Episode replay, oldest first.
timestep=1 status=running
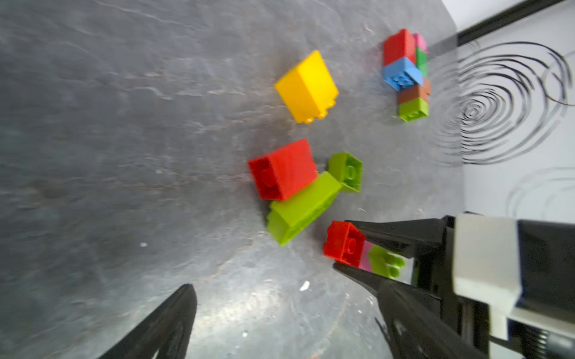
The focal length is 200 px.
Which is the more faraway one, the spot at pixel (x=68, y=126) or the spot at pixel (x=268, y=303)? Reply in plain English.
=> That's the spot at pixel (x=268, y=303).
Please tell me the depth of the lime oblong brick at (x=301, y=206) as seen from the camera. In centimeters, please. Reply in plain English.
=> Roughly 14.9 centimetres.
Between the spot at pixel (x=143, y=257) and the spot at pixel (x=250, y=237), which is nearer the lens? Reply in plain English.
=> It's the spot at pixel (x=143, y=257).
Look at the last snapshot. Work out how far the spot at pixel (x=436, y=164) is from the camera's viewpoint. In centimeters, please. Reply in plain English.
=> Around 43.8 centimetres.
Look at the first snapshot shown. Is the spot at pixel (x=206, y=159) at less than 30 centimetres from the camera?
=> Yep
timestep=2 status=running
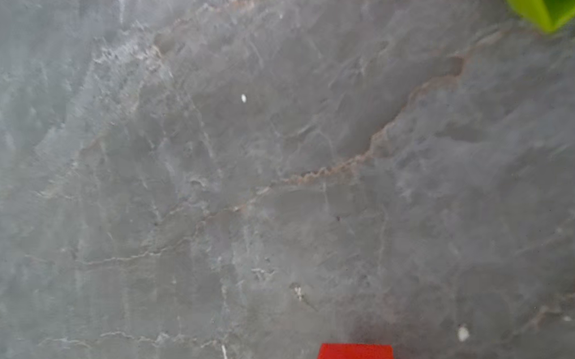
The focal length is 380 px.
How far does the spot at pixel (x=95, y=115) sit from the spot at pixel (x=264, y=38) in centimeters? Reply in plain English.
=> That's roughly 9.4 centimetres.
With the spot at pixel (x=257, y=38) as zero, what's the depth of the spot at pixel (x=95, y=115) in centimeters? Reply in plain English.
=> 4.9 centimetres.
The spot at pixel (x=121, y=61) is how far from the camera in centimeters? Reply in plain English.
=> 17.4 centimetres or so.
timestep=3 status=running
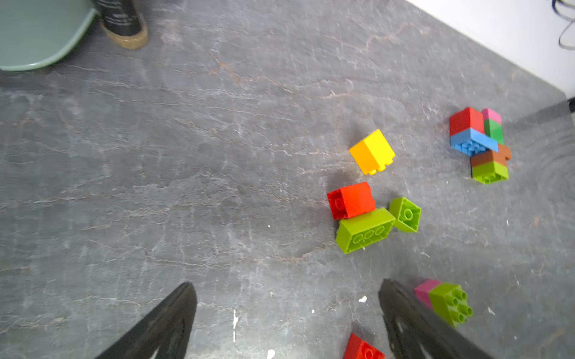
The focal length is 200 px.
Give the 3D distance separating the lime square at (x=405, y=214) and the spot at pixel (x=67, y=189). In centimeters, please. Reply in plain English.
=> Around 36.1 centimetres.
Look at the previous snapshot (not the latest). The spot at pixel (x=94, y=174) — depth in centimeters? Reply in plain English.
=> Its depth is about 18.1 centimetres.
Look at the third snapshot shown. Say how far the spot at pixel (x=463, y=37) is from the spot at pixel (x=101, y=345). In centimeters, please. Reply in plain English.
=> roughly 73.6 centimetres
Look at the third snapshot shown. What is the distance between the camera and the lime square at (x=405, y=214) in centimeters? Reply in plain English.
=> Roughly 26.5 centimetres from the viewpoint.
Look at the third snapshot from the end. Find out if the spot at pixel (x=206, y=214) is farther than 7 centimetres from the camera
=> Yep
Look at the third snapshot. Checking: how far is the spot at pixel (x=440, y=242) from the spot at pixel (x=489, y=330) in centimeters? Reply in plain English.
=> 13.2 centimetres
